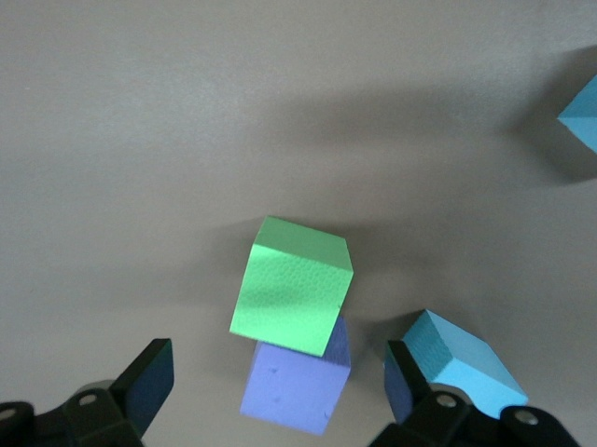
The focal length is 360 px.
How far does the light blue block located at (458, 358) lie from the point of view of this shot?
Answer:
9.0 in
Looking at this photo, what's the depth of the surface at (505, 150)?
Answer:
9.6 in
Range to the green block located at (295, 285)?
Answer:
8.3 in
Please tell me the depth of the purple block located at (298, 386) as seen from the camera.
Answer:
9.2 in
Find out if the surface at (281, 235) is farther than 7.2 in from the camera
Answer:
yes
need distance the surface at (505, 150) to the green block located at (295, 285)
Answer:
6.7 in
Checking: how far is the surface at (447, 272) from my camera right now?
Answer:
10.7 in
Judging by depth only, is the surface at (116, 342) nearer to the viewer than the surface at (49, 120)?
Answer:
no
